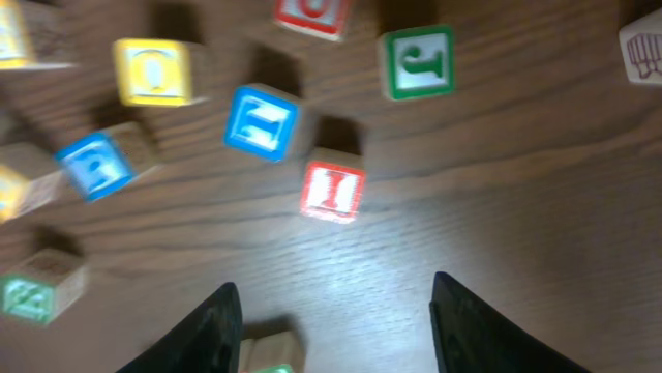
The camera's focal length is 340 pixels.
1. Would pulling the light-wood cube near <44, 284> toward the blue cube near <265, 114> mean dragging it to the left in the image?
no
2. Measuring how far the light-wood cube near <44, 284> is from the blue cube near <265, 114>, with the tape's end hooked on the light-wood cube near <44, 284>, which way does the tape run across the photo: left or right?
right
